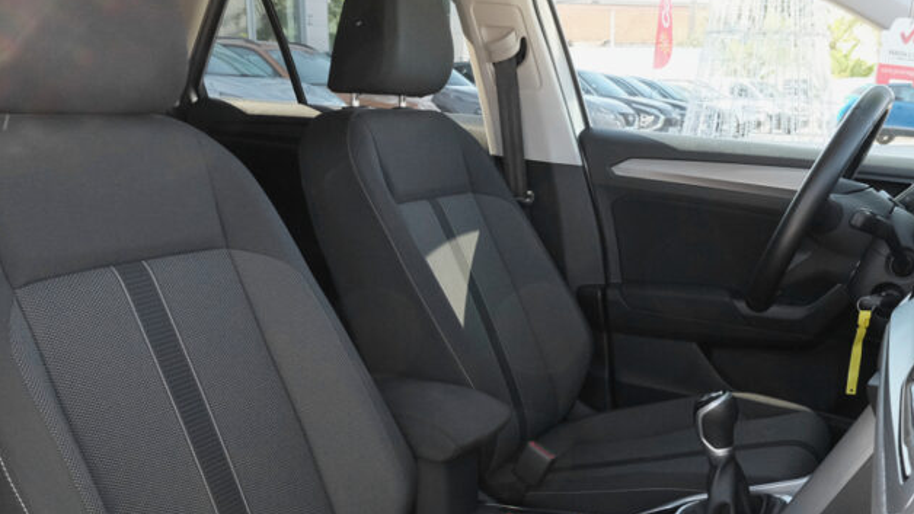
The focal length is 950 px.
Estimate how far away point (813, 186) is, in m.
1.39
